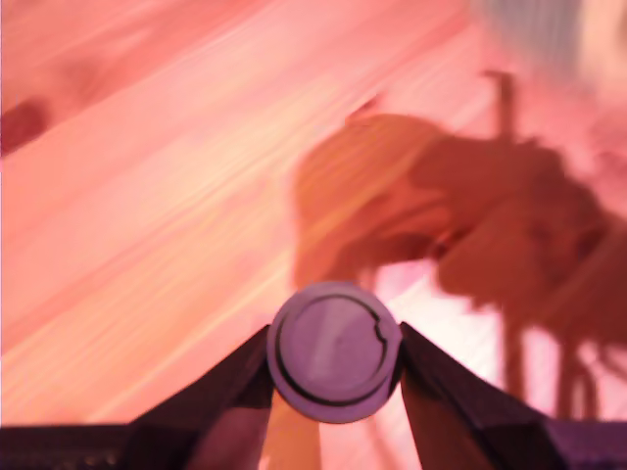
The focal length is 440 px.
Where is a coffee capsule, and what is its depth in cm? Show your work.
Position in the image: (335, 351)
Edges: (334, 282), (334, 423)
Apparent size = 423 - 282 = 141 px
Real size ≈ 3.8 cm
Distance from the camera = focal length · real size / apparent size = 440 · 3.8 / 141 = 11.9 cm
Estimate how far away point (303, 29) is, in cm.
28.2
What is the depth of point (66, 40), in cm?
27.0
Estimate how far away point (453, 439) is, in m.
0.09
